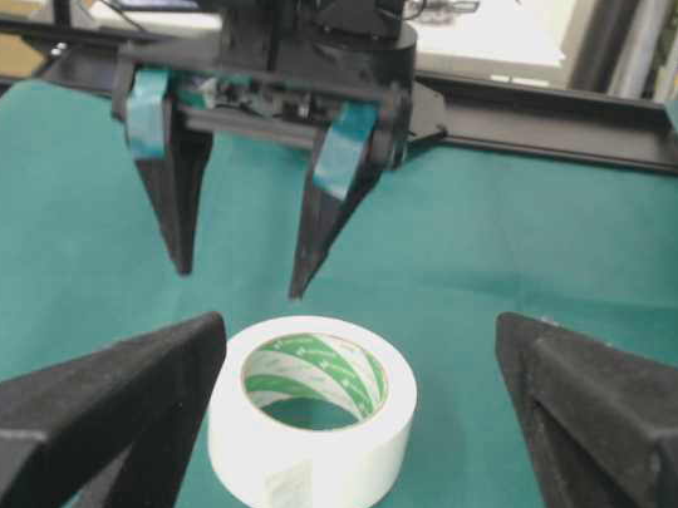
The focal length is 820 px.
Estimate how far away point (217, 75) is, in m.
0.338
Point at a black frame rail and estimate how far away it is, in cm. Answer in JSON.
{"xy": [549, 109], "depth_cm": 93.5}
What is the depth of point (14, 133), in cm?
71.5
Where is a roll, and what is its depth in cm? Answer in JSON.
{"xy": [349, 455], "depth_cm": 39.0}
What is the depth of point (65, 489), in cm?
9.3
